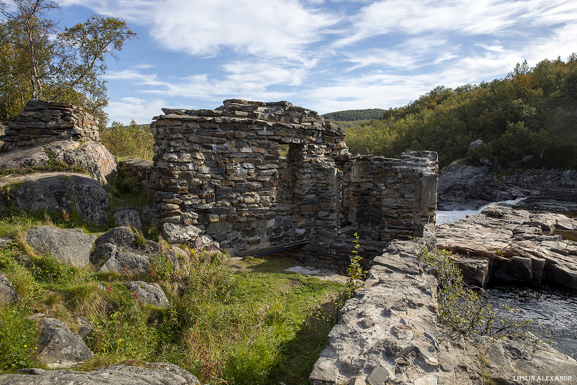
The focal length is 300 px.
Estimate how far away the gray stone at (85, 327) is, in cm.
300.8
